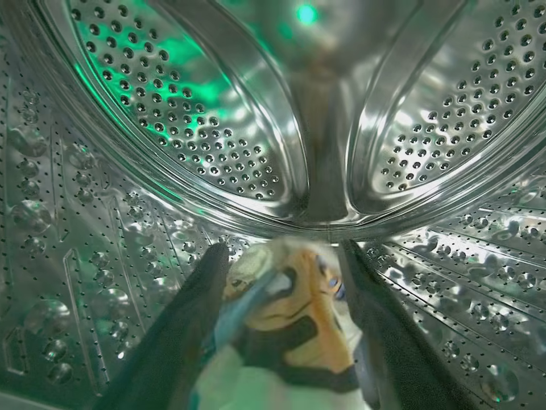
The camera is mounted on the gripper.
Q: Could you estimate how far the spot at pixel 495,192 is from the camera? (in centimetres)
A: 25.9 cm
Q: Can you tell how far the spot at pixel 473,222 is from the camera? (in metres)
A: 0.266 m
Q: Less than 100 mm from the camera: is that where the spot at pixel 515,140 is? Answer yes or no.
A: no
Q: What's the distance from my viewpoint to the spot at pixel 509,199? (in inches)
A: 9.7 in
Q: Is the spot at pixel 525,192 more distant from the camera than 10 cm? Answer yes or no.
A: yes
